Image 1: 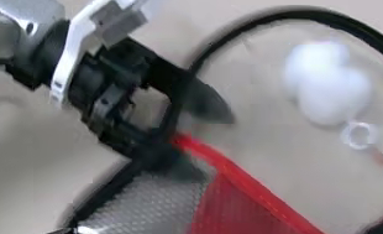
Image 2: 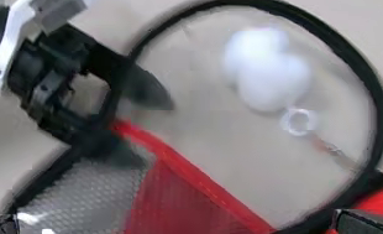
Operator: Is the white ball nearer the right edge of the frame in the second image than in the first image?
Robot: No.
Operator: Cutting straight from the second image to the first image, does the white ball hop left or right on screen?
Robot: Right.
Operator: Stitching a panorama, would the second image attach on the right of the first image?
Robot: Yes.
